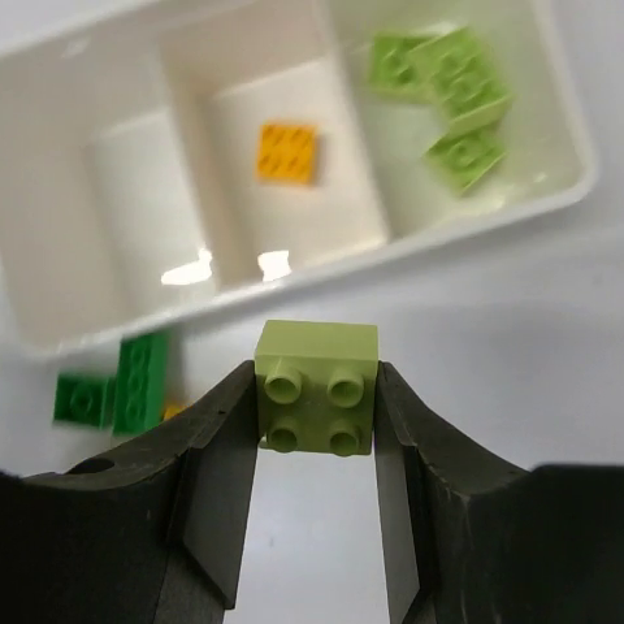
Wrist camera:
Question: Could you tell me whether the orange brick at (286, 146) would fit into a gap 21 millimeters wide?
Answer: no

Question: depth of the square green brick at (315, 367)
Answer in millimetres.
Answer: 131 millimeters

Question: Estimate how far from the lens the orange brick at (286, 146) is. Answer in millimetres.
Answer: 286 millimeters

